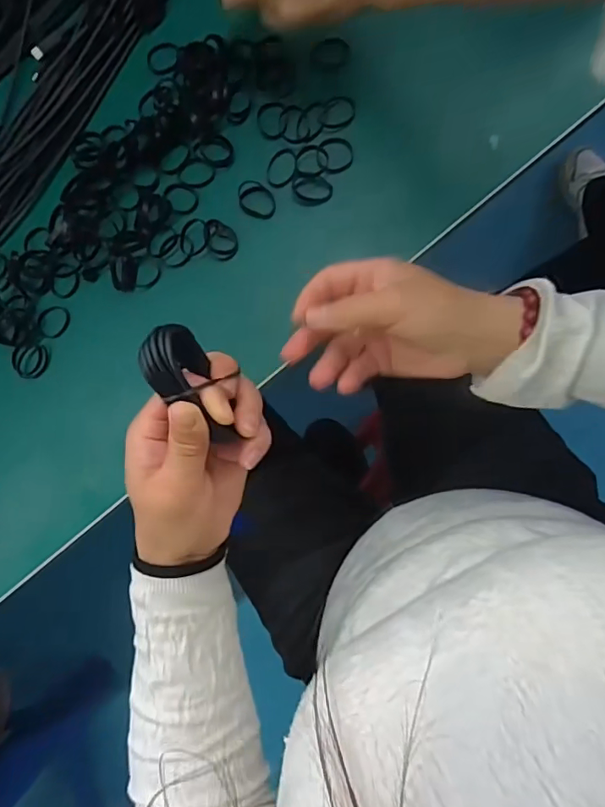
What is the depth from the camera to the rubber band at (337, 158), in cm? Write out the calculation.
Edges: (334, 137), (334, 175)
True size across the view: about 2.8 cm
Size in the image = 175 - 137 = 38 px
Focal length: about 490 px
Distance from the camera = focal length * true size / size in the image = 490 * 2.8 / 38 = 36.1 cm
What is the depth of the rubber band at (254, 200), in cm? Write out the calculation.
Edges: (256, 180), (256, 219)
True size across the view: about 2.9 cm
Size in the image = 219 - 180 = 39 px
Distance from the camera = focal length * true size / size in the image = 490 * 2.9 / 39 = 36.4 cm
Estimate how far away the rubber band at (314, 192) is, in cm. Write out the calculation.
Edges: (291, 190), (332, 190)
True size across the view: about 3.1 cm
Size in the image = 332 - 291 = 41 px
Distance from the camera = focal length * true size / size in the image = 490 * 3.1 / 41 = 37.0 cm
